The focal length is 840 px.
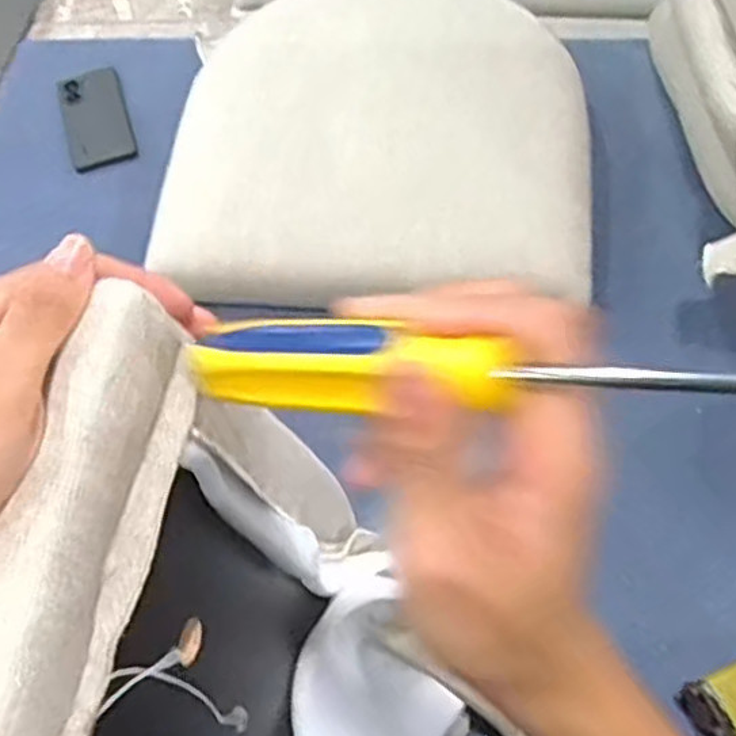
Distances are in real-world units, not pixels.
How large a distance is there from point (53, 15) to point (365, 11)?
168.7 centimetres

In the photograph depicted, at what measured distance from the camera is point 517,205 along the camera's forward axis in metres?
0.862

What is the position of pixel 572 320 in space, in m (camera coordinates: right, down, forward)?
(0.058, -0.013, 0.241)

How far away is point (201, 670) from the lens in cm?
53.8

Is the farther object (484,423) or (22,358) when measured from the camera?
(22,358)

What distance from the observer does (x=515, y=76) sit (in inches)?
36.29

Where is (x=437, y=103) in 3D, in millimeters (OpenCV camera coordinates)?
(76, -289, 918)

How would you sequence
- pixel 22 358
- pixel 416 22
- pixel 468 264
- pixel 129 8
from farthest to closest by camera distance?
pixel 129 8 → pixel 416 22 → pixel 468 264 → pixel 22 358

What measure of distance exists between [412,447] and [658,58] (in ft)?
2.949

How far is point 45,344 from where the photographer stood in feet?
0.927

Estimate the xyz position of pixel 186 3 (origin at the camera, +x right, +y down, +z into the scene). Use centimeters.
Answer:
(-50.0, -100.5, 228.5)

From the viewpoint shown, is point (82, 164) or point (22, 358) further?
point (82, 164)

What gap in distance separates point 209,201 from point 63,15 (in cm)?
177.3

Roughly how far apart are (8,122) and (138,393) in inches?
33.83

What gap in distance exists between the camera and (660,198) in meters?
0.942

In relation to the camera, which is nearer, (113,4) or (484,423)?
(484,423)

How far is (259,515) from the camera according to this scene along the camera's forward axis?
39.7 cm

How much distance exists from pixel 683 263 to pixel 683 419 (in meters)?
0.183

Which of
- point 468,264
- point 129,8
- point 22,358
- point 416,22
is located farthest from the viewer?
point 129,8

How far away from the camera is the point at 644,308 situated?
85.2 cm

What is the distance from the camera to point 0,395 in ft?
0.884

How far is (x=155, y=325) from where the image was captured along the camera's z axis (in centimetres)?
30.8

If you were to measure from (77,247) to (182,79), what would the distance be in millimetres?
819
